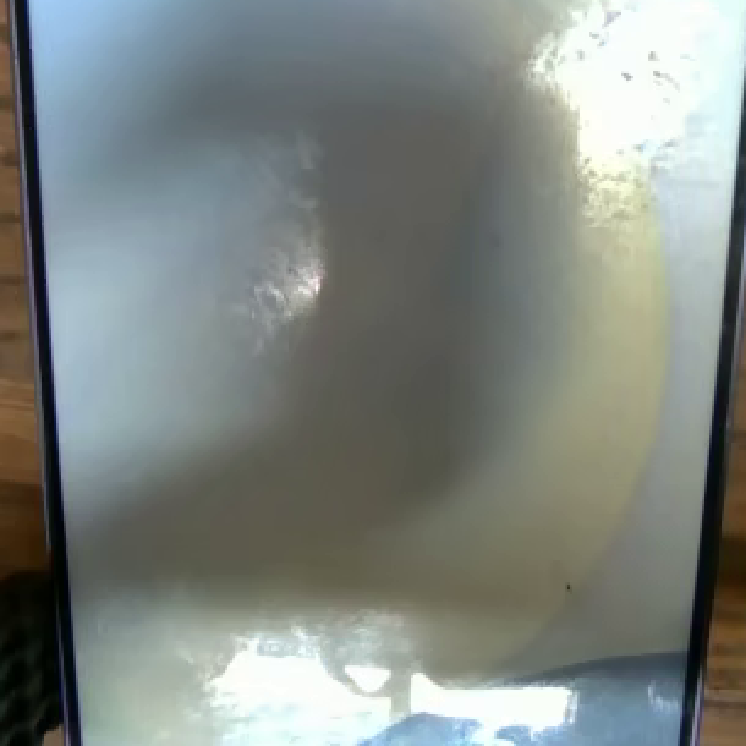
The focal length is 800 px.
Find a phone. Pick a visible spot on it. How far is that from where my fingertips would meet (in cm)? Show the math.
Where the fingertips would meet: pixel (439, 618), depth ≈ 9.5 cm
Phone: pixel (392, 103), depth ≈ 8.7 cm
Forward = object depth − fingertip depth = 8.7 − 9.5 = -0.8 cm
Right of the fingertips ≈ -0.5 cm
Down from the fingertips ≈ -5.9 cm
Distance = √(forward² + right² + down²) = √((-0.8)² + (-0.5)² + (-5.9)²) = 6.0 cm
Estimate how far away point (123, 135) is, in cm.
8.7
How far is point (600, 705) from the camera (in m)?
0.103
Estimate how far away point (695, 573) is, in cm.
10.0
